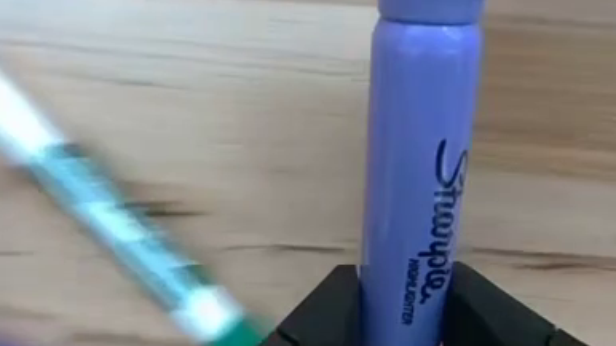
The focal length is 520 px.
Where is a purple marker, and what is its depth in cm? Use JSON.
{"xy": [417, 147], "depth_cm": 7.6}
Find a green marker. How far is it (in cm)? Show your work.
Location: (90, 195)
Edge pixels: (76, 217), (112, 181)
Apparent size = sqrt((112 - 76)^2 + (217 - 181)^2) = 51 px
Real size: about 1.2 cm
Depth = focal length * real size / apparent size = 520 * 1.2 / 51 = 12.2 cm
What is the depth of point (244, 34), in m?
0.112
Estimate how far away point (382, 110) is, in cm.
7.8
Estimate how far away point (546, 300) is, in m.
0.123
